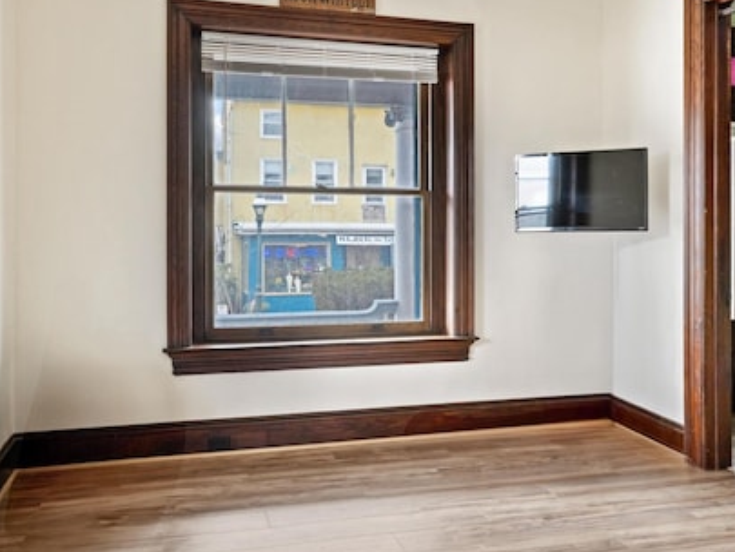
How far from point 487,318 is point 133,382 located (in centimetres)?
194

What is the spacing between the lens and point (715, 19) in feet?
12.1

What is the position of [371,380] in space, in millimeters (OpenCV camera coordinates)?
(23, 571, 4251)

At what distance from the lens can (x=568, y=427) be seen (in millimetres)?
4440

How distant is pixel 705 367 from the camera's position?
3.73 m

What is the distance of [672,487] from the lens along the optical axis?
3.45 meters

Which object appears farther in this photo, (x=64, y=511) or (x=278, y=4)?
(x=278, y=4)

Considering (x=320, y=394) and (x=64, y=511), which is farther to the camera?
(x=320, y=394)

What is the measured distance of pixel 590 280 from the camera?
4.53 m

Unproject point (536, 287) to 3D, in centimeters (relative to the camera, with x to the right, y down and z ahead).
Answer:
(99, 7, 447)

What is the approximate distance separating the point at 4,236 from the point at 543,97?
9.65ft

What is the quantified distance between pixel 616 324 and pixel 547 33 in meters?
1.76

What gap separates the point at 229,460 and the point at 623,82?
2.98 m

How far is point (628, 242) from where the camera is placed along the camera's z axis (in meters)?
4.35

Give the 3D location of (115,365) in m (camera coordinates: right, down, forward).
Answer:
(-1.26, 0.45, 3.95)

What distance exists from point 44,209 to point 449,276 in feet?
7.04

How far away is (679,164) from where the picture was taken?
3840 mm

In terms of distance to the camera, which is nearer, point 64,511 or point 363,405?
point 64,511

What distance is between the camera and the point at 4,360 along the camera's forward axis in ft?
11.9

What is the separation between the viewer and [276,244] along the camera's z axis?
13.8 ft

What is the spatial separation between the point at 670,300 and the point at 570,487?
3.86 ft
